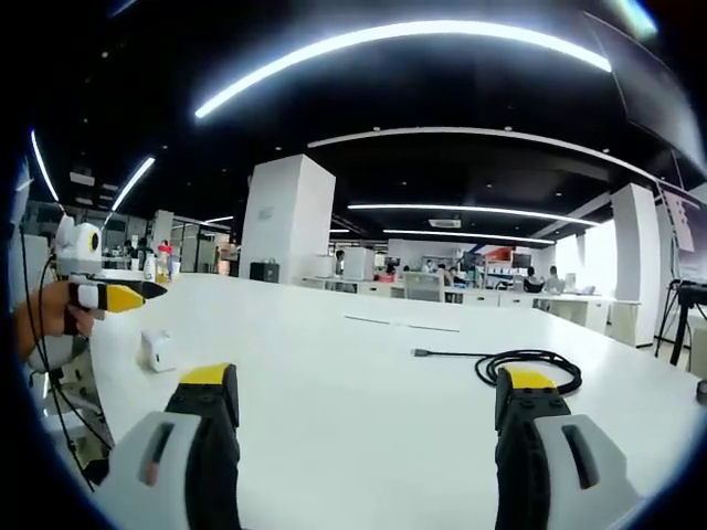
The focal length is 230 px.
> Would you say point (506, 253) sits under 3.7 m away from the camera? Yes or no?
No
> Depth ordering question: point (349, 146) in front of point (487, 387) relative to the camera? Yes or no?
No
> Determine the distance from point (424, 205) to point (246, 216). Use metres. No need to be exact. Reply in plain English.
Point (246, 216) lies at a distance from point (424, 205) of about 3.6 m.
